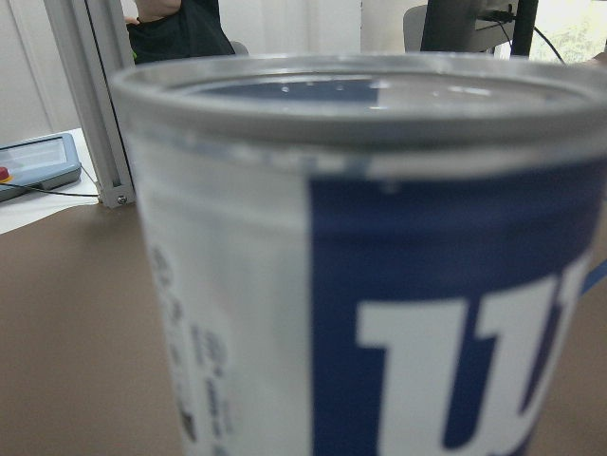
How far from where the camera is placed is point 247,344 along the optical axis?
0.18 m

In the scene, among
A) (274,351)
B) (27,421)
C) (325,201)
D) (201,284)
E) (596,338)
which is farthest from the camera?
(596,338)

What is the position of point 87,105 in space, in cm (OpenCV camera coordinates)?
(-21.1, -12.1, 43.0)

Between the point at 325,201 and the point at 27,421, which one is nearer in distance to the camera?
the point at 325,201

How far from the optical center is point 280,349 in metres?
0.17

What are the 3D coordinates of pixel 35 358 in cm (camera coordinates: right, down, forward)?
(-18.6, 8.9, 30.5)

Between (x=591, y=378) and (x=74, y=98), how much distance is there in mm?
483

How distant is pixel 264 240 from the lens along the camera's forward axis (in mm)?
121

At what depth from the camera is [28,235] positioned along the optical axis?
44.6 cm

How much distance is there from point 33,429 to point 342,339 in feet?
0.76

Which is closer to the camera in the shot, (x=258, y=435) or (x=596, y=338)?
(x=258, y=435)

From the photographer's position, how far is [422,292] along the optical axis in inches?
5.20

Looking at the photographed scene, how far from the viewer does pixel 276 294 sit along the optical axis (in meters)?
0.17

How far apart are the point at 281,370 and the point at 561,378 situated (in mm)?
199

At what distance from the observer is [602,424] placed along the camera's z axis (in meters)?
0.24

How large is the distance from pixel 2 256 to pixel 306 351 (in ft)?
1.24

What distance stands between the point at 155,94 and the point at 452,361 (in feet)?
0.43

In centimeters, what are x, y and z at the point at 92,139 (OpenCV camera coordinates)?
(-21.3, -9.2, 44.5)

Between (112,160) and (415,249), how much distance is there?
41.6 centimetres

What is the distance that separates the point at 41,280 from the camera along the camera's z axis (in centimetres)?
38.1

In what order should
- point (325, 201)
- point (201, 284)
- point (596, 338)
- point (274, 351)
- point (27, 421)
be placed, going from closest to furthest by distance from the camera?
point (325, 201)
point (201, 284)
point (274, 351)
point (27, 421)
point (596, 338)

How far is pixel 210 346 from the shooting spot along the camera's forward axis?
0.454 feet

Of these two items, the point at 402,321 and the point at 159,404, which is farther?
the point at 159,404
